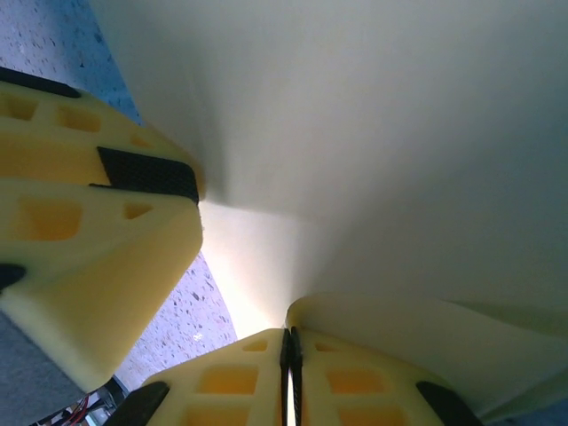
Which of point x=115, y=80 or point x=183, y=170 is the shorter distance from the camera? Point x=183, y=170, by the look of it.
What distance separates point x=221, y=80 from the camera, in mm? Maybe 76 mm.
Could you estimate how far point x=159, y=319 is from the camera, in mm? Maybe 172 mm.
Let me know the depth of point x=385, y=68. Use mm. 54 mm, roughly.
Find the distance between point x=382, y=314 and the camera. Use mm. Roughly 72 mm.
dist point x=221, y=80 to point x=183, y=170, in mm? The distance is about 24 mm.
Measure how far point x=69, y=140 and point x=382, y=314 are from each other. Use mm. Looks like 76 mm.
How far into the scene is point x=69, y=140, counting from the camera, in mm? The camera is 74 mm from point x=69, y=140.
